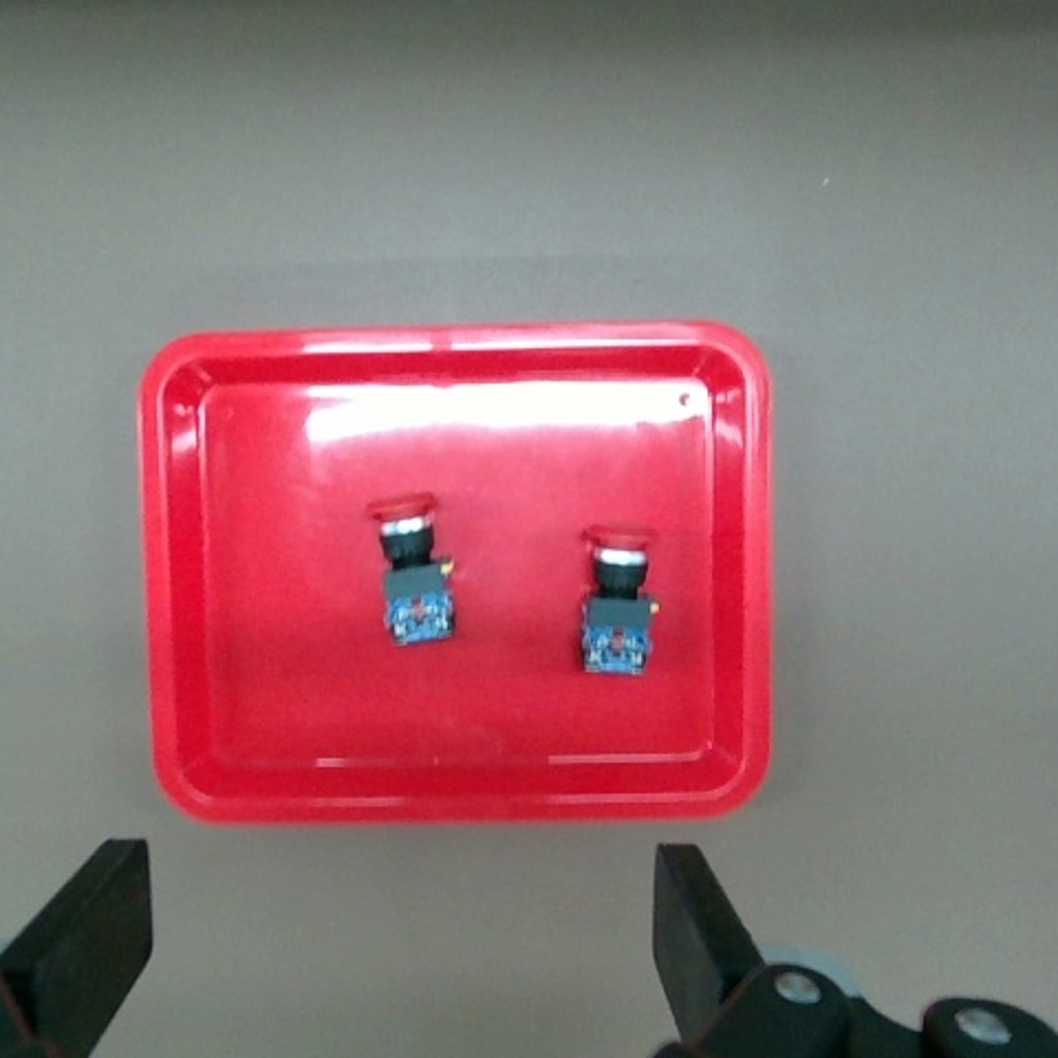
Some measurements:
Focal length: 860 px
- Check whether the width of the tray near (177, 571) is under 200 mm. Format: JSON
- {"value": false}
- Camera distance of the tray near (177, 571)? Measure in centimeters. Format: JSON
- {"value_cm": 46.3}
